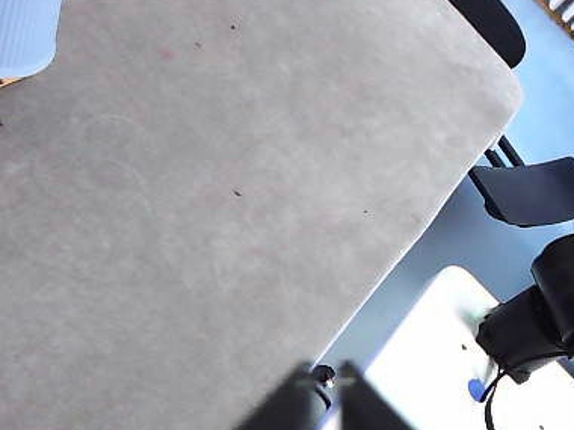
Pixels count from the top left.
Input: For this image, determine the depth of the surface at (68, 79).
Output: 19.6 inches.
Input: The surface at (200, 168) — depth?
Output: 20.3 inches.
Input: The surface at (428, 299) — depth?
Output: 21.9 inches.
